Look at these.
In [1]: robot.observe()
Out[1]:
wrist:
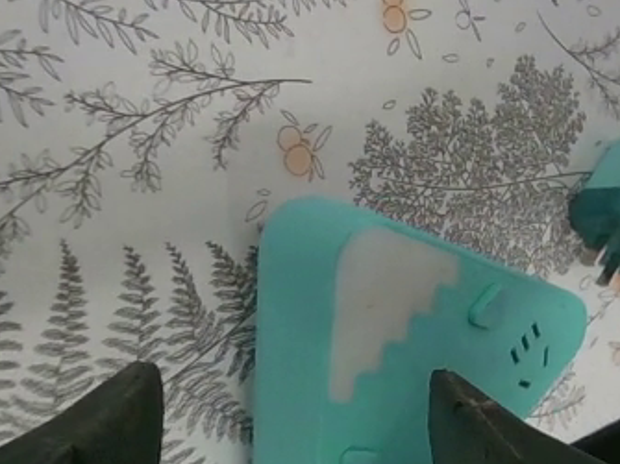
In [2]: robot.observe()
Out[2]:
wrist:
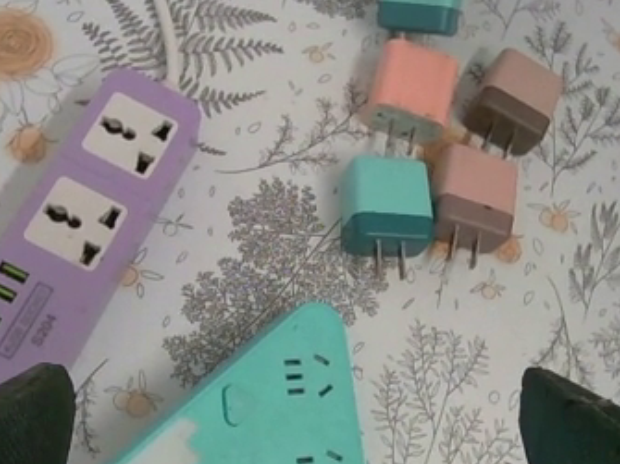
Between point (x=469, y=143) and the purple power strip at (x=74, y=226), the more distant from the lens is point (x=469, y=143).
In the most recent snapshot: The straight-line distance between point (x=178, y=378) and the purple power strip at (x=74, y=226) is 83 millimeters.
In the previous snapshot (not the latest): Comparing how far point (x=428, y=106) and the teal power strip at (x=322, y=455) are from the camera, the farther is point (x=428, y=106).
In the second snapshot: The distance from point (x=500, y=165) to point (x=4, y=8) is 268 millimeters.
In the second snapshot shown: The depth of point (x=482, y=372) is 369 millimeters.
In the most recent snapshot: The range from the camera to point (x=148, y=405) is 323 millimeters.
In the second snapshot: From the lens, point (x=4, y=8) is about 375 millimeters away.
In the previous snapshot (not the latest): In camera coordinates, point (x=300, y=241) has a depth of 186 millimeters.
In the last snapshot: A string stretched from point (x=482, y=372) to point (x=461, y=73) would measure 176 millimeters.
